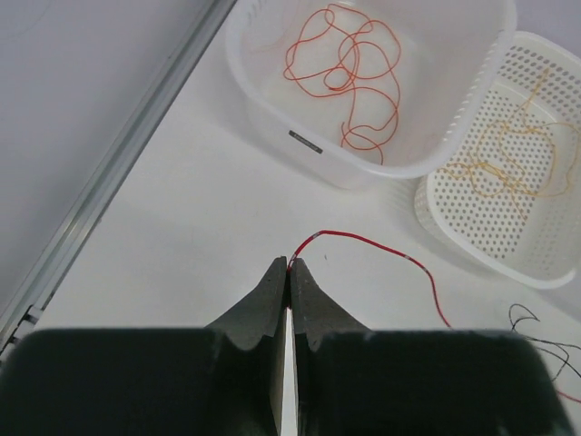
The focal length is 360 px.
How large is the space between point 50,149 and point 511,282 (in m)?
0.658

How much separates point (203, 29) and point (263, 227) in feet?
1.149

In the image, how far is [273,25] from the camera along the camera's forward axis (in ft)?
1.620

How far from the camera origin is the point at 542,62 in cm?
52.8

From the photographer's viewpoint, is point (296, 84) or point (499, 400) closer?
point (499, 400)

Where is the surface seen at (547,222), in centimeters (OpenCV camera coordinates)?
(40.5, -1.0, 51.9)

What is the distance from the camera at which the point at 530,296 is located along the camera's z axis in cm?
52.5

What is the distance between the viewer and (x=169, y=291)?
1.544 ft

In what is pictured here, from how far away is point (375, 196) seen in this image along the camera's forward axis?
1.729ft

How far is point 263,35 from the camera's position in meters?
0.477

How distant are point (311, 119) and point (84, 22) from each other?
1.000 ft

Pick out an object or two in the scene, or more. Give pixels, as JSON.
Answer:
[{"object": "thin red cable", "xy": [381, 243]}]

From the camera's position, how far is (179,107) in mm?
525

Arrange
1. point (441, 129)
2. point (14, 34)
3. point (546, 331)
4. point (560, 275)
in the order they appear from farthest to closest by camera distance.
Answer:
1. point (546, 331)
2. point (560, 275)
3. point (441, 129)
4. point (14, 34)

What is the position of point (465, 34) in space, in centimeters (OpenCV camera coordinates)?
(26.2, -27.5, 48.5)

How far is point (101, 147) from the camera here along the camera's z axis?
50.9 cm

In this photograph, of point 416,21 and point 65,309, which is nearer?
point 65,309

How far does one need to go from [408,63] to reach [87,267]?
0.576 m
